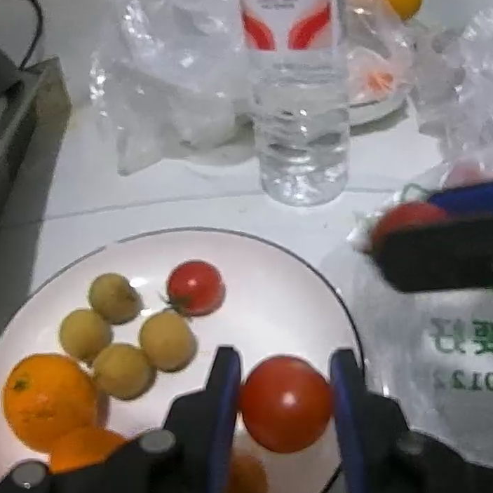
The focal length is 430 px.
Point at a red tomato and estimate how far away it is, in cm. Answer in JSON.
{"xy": [282, 397], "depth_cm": 10.5}
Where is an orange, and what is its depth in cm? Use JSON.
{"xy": [48, 397], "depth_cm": 14.4}
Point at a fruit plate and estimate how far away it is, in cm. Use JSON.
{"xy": [278, 309], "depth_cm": 20.7}
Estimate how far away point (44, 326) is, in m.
0.196
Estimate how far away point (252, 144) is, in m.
0.363
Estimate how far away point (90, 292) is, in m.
0.204
